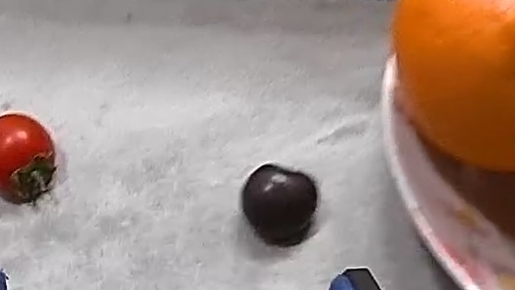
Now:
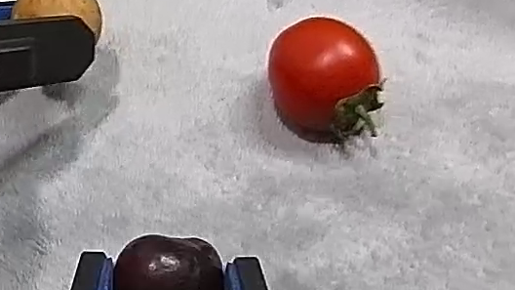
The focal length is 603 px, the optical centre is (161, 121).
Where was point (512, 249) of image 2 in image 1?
[152, 251]
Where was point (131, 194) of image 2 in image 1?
out of view
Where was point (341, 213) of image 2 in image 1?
[32, 249]
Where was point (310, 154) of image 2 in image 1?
[13, 212]
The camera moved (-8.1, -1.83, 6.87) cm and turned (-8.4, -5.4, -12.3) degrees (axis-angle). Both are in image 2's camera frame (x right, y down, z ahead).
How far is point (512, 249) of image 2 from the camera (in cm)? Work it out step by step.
In image 1: (152, 251)
Lens distortion: too large to triangulate
Depth by eye ≈ 13.4 cm
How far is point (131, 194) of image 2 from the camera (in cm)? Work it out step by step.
In image 1: out of view, so can't triangulate
Depth by eye ≈ 17.1 cm
